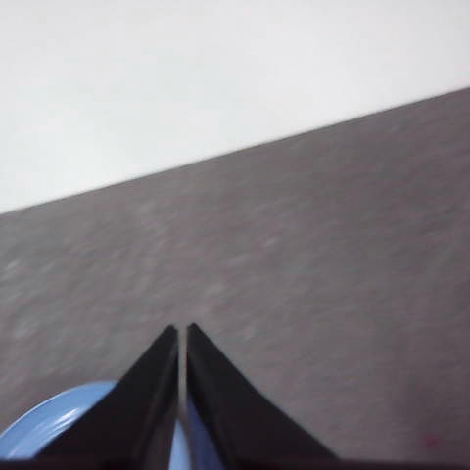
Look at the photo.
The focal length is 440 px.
The blue plate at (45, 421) is located 12.9 inches from the end effector's fingertips.
